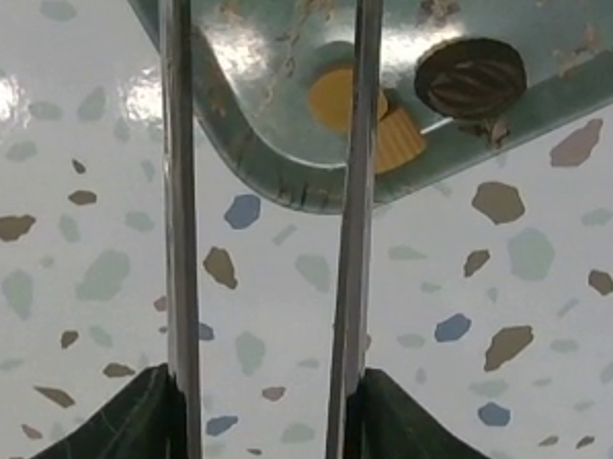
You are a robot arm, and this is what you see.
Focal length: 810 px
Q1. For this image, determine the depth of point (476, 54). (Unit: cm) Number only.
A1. 27.1

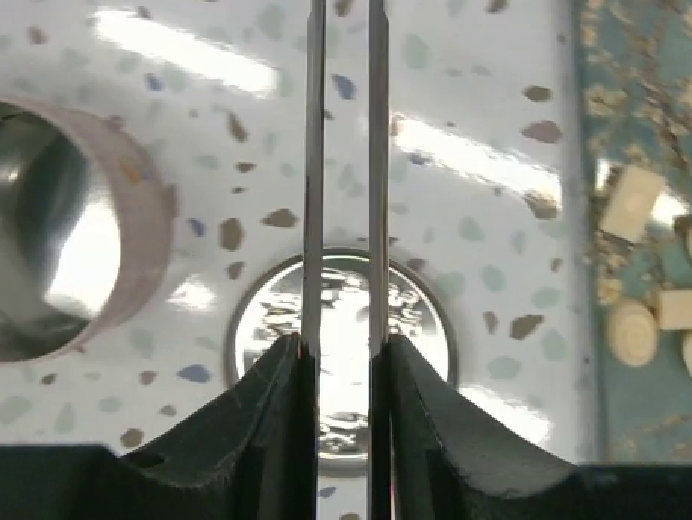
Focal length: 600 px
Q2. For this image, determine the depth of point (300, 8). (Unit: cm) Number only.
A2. 32.8

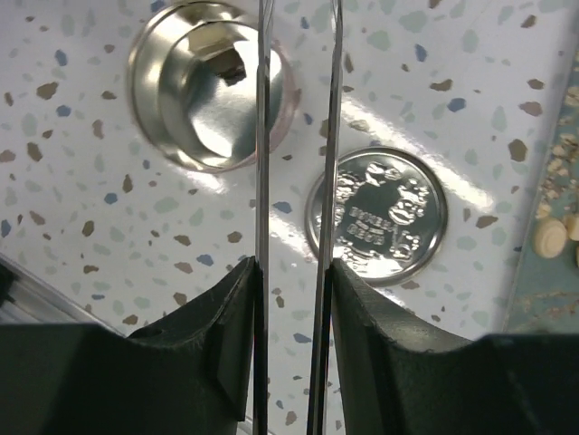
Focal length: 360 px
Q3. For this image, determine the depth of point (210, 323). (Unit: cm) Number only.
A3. 8.0

